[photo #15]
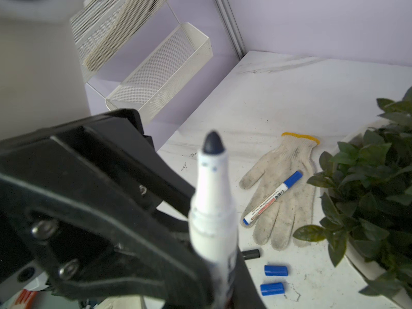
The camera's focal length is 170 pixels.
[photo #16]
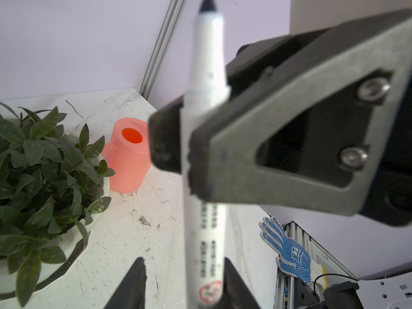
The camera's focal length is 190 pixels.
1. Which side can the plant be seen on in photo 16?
Left.
